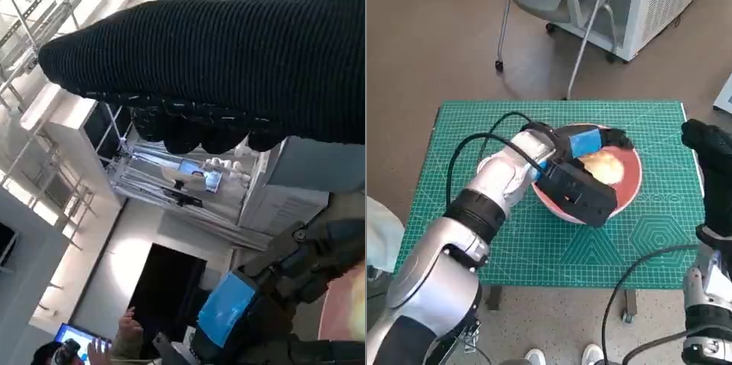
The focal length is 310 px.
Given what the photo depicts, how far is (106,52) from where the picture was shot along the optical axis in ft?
0.30

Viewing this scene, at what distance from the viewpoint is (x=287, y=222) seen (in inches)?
95.78

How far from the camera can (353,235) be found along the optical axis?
190 millimetres

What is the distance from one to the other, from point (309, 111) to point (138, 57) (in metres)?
0.05

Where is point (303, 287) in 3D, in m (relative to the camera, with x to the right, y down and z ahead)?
(0.075, 0.066, 0.191)

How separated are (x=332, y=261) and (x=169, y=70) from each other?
16.3cm

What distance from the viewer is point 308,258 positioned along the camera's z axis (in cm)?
19.1

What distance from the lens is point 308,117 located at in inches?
3.20

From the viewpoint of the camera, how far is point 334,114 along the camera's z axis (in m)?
0.08

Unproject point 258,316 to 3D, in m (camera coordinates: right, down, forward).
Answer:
(0.044, 0.077, 0.175)

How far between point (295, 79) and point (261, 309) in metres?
0.14

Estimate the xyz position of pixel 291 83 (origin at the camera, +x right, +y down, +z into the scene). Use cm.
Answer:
(2.8, -2.5, 7.8)

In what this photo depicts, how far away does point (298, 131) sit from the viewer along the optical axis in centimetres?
8.7

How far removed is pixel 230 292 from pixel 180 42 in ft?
0.47

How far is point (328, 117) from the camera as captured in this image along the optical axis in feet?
0.26

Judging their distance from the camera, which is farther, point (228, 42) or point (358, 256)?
point (358, 256)

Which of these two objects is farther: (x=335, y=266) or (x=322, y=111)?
(x=335, y=266)

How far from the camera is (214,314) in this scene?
0.18m

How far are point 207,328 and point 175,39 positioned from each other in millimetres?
155

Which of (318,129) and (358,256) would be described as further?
(358,256)
